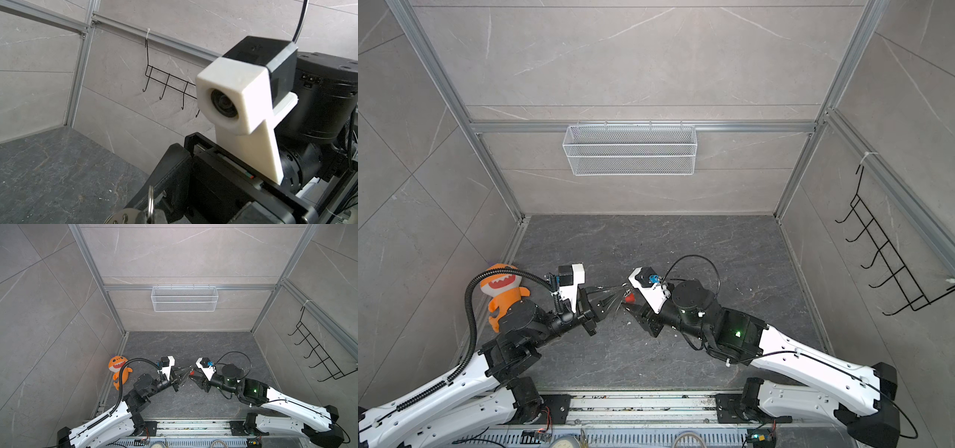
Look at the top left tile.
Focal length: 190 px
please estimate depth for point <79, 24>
73.1 cm
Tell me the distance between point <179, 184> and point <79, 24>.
79.7 cm
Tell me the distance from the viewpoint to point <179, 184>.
15.6 cm
